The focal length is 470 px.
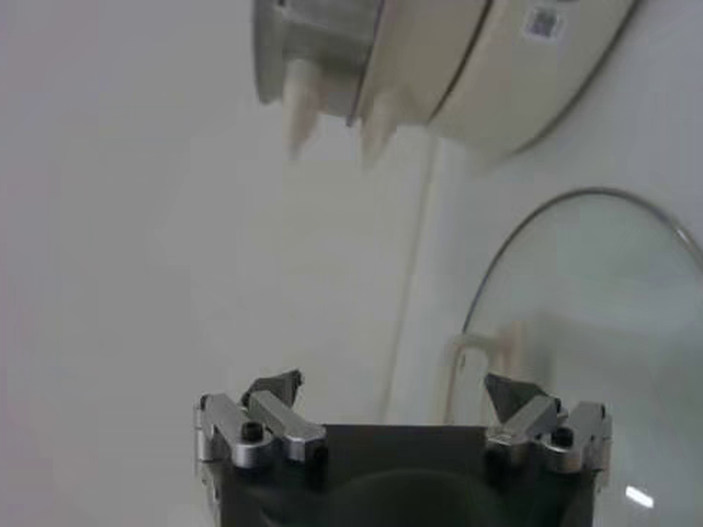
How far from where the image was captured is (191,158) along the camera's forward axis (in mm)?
644

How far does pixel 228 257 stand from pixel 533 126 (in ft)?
1.44

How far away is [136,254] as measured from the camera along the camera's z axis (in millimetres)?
637

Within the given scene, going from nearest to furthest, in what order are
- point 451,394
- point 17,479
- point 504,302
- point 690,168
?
point 690,168, point 504,302, point 451,394, point 17,479

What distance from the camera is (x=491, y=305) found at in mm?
400

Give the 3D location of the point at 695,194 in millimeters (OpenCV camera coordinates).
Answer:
(164, -33, 214)

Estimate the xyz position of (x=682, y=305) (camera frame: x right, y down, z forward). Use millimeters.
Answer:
(155, 20, 210)

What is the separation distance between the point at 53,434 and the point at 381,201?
20.87 inches

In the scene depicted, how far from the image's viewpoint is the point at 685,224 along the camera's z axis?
217 millimetres

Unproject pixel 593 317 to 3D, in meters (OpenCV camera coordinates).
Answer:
(0.143, 0.032, 0.270)

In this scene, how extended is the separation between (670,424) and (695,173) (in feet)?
0.39

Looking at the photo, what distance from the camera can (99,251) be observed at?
0.64 m

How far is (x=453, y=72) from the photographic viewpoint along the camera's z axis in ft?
1.00

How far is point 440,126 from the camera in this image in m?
0.36

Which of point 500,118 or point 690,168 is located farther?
point 500,118

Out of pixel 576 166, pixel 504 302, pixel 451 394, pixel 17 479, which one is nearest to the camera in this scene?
pixel 576 166

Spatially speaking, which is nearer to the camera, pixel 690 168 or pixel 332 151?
pixel 690 168

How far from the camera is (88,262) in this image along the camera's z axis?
0.63m

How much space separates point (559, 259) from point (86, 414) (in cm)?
61.4

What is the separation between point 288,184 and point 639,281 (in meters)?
0.49

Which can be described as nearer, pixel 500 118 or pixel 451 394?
pixel 500 118

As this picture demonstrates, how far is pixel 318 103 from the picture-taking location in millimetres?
326

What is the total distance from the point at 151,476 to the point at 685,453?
0.63 metres
